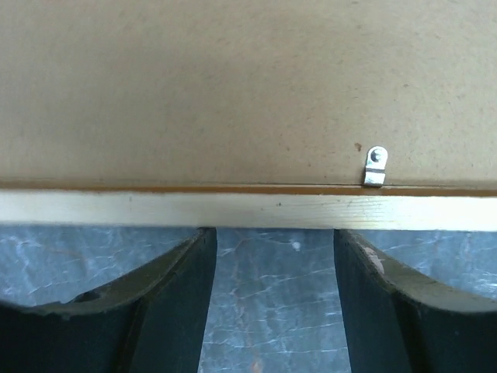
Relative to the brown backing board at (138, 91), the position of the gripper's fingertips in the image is lower.
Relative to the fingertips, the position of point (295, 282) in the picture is lower.
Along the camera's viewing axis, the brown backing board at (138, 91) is 13.5 cm out.
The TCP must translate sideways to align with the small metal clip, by 4.3 cm right.
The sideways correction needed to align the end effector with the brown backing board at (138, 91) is 5.4 cm left.
